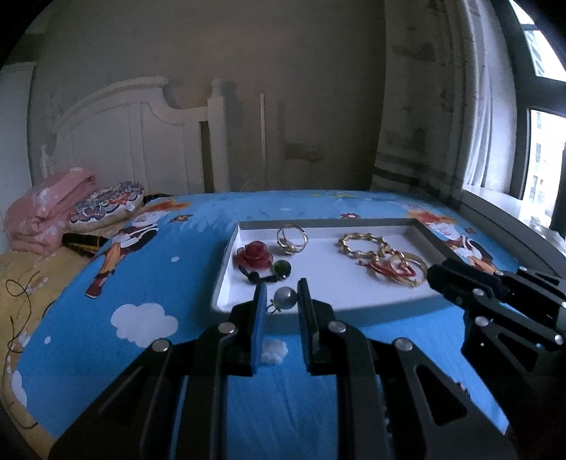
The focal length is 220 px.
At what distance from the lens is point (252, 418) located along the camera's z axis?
0.360 ft

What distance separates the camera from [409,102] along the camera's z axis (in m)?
0.57

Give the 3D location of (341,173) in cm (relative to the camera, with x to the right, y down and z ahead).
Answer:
(28.5, -28.5, 99.6)

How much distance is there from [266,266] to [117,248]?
0.890 ft

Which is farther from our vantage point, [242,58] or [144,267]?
[242,58]

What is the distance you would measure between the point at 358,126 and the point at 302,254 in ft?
2.84

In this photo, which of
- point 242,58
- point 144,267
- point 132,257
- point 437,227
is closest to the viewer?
point 144,267

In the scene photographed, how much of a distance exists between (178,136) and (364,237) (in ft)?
3.06

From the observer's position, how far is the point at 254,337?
0.07 meters

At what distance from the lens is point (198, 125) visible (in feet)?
2.77

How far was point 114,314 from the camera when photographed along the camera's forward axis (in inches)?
7.13

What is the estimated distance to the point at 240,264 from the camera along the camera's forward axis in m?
0.25

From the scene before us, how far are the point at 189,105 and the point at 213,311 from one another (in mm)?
1002

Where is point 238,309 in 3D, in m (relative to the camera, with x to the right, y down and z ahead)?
(-0.020, 0.035, 0.095)

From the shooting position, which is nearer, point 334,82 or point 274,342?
point 274,342

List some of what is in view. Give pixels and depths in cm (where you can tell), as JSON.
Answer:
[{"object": "window ledge", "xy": [513, 230]}, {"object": "gold chain bracelet", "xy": [364, 244]}, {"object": "patterned pillow", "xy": [106, 207], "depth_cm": 57.8}, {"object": "white headboard", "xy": [142, 142], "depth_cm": 85.2}, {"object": "grey tray", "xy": [406, 237], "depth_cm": 32.4}, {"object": "grey pearl earring", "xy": [286, 296], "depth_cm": 11.7}]

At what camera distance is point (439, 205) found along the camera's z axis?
49.7cm

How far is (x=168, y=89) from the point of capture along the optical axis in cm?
77.2
